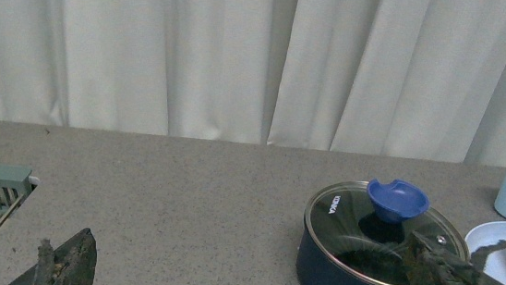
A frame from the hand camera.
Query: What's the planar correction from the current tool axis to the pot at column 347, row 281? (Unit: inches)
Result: Right: 4.8 inches / down: 8.0 inches
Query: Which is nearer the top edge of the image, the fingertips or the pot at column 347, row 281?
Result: The fingertips
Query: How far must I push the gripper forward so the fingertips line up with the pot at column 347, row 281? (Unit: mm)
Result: Approx. 181 millimeters
